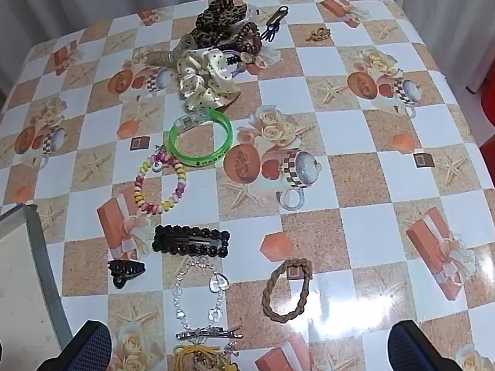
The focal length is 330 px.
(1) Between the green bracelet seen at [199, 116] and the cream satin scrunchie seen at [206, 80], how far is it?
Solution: The direct distance between the cream satin scrunchie seen at [206, 80] and the green bracelet seen at [199, 116] works out to 1.9 in.
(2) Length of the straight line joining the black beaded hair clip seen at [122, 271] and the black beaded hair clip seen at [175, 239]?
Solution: distance from the black beaded hair clip seen at [122, 271] to the black beaded hair clip seen at [175, 239] is roughly 2.7 in
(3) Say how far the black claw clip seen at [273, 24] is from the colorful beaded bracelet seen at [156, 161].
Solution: The black claw clip seen at [273, 24] and the colorful beaded bracelet seen at [156, 161] sit about 11.8 in from each other.
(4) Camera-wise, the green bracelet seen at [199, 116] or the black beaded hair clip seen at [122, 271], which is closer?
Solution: From the camera's viewpoint, the closer of the green bracelet seen at [199, 116] and the black beaded hair clip seen at [122, 271] is the black beaded hair clip.
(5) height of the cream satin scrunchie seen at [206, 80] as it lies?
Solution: The cream satin scrunchie seen at [206, 80] stands 2.5 in high.
